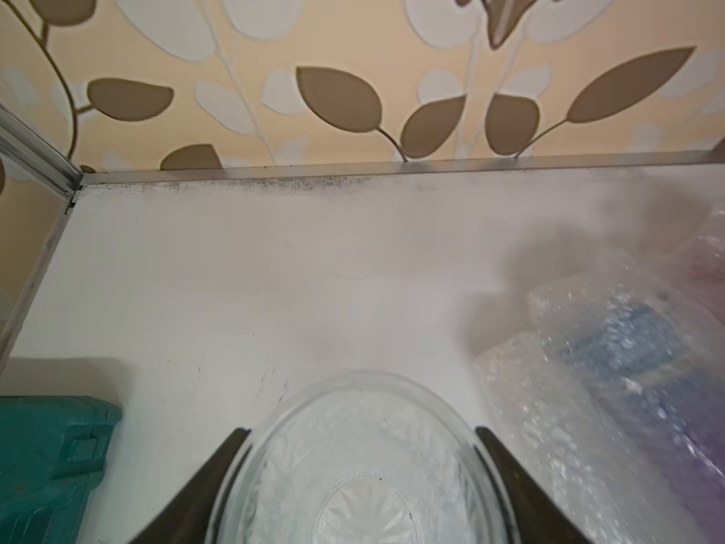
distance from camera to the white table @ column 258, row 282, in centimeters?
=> 36 cm
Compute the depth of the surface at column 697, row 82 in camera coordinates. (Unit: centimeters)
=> 34 cm
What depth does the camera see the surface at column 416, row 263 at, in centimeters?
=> 37 cm
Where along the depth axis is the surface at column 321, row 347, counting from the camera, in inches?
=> 13 in
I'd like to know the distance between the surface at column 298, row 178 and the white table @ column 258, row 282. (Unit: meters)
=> 0.15 m
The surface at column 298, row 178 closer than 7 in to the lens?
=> no
